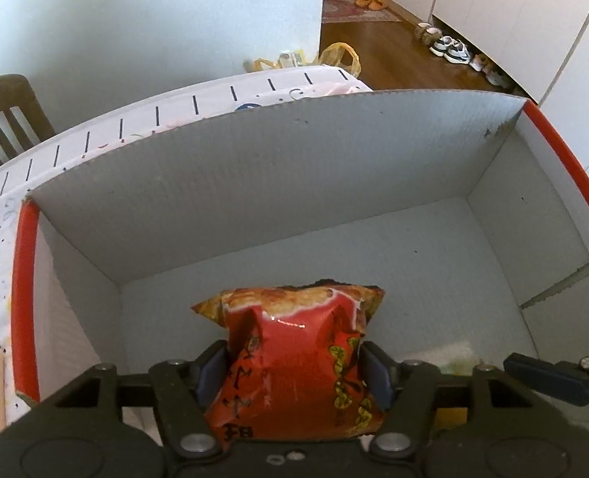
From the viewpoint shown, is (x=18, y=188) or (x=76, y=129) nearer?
(x=18, y=188)

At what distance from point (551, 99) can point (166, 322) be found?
73.25 inches

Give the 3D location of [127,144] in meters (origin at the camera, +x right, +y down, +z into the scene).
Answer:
(-0.068, -0.040, 0.120)

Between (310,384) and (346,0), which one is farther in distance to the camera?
(346,0)

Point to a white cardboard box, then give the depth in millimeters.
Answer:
(260,181), 165 millimeters

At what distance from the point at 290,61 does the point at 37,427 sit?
3.661 feet

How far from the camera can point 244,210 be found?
18.0cm

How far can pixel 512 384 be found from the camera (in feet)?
0.238

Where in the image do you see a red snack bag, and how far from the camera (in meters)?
[295,368], 0.114 meters

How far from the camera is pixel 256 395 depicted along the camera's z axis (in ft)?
0.363

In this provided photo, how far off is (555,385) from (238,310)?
0.148 meters

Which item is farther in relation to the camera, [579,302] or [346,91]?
[346,91]

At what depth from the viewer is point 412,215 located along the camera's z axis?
22.9cm

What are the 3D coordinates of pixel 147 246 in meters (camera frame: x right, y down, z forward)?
(-0.085, 0.003, 0.177)

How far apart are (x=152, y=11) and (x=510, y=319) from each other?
3.232 feet

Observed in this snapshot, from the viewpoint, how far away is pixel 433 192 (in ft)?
0.730

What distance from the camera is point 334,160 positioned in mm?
168

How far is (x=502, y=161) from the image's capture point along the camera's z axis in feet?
0.628

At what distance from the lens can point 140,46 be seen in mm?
750
